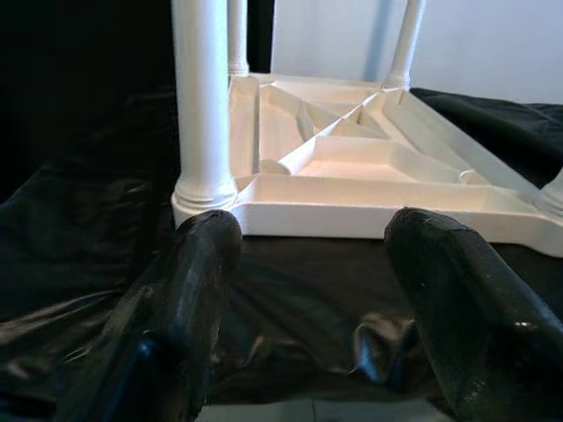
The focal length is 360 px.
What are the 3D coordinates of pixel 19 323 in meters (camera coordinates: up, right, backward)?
(-0.068, -0.160, -0.211)

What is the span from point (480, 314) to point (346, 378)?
0.174m

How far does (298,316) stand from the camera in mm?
233

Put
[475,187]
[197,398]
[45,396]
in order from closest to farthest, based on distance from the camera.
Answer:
1. [197,398]
2. [45,396]
3. [475,187]

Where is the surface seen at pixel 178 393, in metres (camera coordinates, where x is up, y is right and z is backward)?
(-0.032, -0.019, -0.063)

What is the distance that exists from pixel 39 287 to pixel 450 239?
26.2 centimetres

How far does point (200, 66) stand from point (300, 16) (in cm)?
68.8

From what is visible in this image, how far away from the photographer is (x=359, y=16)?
0.818 m

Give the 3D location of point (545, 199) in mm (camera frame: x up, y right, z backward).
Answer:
(11, 241, -329)

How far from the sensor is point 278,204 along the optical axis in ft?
0.970

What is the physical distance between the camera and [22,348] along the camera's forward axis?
19.9cm

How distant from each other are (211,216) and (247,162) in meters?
0.287

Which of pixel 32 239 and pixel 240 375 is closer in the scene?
pixel 240 375

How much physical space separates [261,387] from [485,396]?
17.4 cm

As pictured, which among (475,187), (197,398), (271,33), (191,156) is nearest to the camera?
(197,398)

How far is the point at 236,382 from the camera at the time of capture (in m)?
0.208

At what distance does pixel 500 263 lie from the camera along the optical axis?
68mm

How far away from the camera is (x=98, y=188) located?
0.357 meters

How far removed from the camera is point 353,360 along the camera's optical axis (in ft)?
0.710

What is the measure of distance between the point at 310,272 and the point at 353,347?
6.8cm

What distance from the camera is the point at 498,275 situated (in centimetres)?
6.5

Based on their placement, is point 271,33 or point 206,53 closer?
point 206,53

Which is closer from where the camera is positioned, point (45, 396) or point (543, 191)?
point (45, 396)
